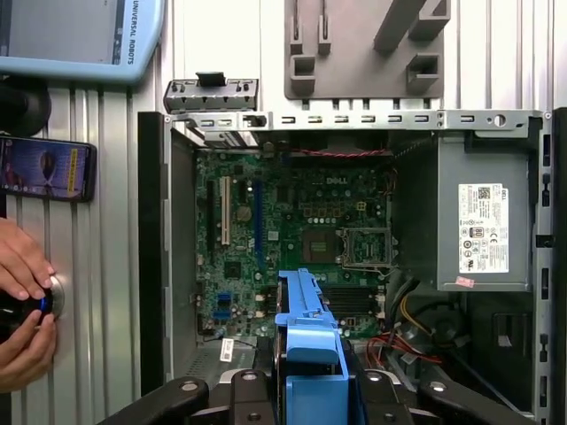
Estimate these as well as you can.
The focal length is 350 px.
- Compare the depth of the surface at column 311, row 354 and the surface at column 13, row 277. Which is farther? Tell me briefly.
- The surface at column 13, row 277, by depth.
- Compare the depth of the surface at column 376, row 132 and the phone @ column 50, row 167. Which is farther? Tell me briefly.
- The phone @ column 50, row 167, by depth.
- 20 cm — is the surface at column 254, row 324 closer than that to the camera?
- nope
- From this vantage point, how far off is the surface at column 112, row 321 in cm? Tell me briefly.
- Depth: 48.1 cm.
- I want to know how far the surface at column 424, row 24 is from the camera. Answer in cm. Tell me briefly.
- I'd say 42.2 cm.
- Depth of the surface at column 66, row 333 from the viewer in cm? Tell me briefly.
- 48.3 cm from the camera.
